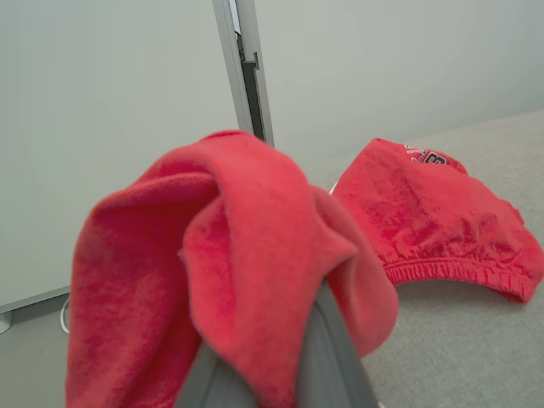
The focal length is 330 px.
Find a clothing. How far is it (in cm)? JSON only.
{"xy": [445, 232], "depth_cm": 23.2}
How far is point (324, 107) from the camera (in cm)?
77.8
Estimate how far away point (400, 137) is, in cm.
88.1
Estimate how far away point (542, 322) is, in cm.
23.4
